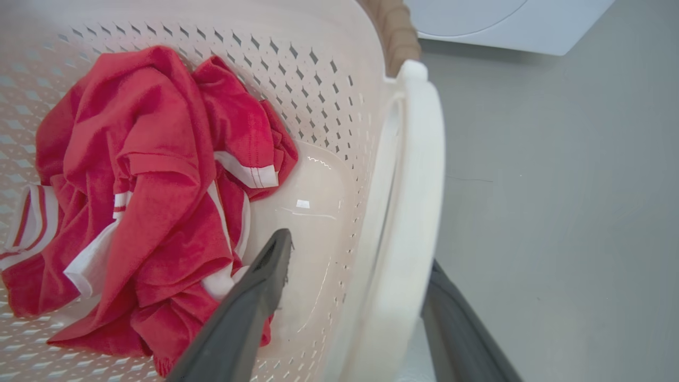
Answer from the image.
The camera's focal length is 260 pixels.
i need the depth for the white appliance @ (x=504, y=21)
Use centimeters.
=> Somewhere near 15.2 cm.
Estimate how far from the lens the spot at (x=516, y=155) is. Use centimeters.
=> Depth: 19.5 cm.
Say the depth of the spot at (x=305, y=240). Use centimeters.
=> Depth: 18.7 cm.
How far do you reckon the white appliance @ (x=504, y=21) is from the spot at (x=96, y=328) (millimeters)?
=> 297 mm or so.
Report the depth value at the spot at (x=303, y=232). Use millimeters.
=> 187 mm, roughly.
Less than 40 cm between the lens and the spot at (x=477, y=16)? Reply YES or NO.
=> YES
